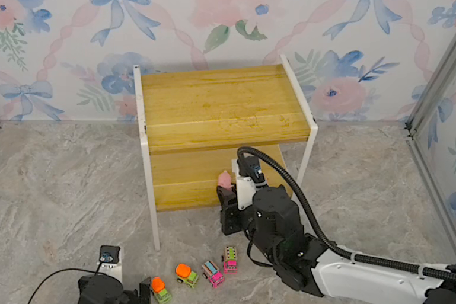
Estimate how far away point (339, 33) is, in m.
1.047
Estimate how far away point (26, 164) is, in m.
1.142
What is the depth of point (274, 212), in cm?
66.3
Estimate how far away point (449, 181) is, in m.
1.105
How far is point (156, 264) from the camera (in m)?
0.967
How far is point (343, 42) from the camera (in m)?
1.058
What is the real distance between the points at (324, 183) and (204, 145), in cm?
49.7
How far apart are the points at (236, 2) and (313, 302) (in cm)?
67.0
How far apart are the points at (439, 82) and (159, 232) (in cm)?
79.3
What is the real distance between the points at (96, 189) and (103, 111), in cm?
25.0
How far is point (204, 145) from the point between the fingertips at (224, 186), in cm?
16.9
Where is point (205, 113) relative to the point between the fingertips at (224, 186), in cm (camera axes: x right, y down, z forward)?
-4.4, -13.4, -9.9
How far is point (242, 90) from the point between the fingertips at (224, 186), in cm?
19.3
